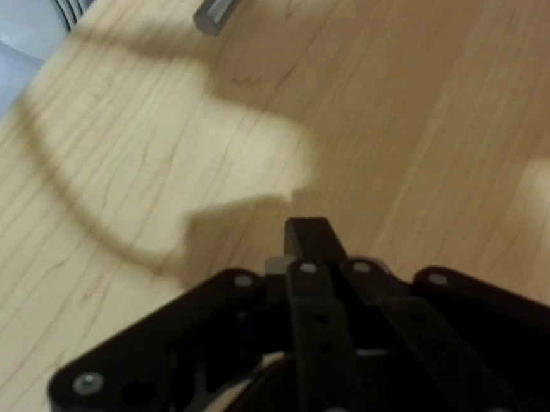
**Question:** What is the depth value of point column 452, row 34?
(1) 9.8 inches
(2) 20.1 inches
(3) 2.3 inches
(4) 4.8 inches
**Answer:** 1

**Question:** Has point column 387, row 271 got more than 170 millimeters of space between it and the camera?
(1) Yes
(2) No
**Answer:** 2

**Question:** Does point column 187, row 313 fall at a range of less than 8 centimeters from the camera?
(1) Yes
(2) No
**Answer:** 2

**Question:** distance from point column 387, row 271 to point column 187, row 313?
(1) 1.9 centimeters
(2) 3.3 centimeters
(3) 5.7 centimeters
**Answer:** 3

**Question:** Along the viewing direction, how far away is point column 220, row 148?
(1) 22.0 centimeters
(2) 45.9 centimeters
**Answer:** 1

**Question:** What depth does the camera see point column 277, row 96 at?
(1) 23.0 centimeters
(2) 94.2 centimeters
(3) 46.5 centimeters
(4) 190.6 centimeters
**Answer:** 1

